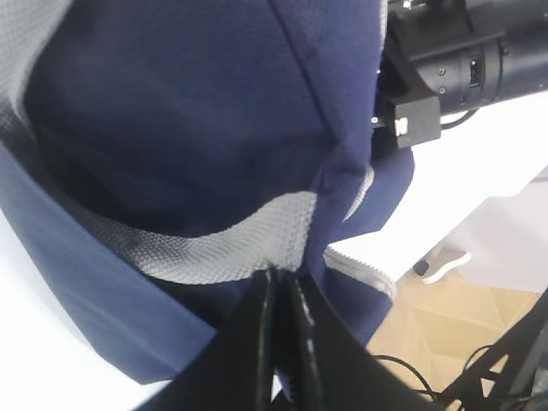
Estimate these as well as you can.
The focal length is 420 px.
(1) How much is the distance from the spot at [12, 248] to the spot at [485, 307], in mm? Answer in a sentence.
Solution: As the crow flies, the spot at [12, 248] to the spot at [485, 307] is 1635 mm.
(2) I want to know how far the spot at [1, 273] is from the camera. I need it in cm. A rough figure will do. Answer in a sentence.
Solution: The distance from the camera to the spot at [1, 273] is 23 cm.
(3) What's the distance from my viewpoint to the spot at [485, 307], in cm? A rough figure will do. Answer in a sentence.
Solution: The distance from the camera to the spot at [485, 307] is 154 cm.
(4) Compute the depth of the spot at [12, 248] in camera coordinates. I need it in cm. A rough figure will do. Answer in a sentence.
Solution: In this image, the depth of the spot at [12, 248] is roughly 24 cm.
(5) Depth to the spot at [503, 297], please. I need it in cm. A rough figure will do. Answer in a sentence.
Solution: The range from the camera to the spot at [503, 297] is 160 cm.
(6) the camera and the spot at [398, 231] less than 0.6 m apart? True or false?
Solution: True
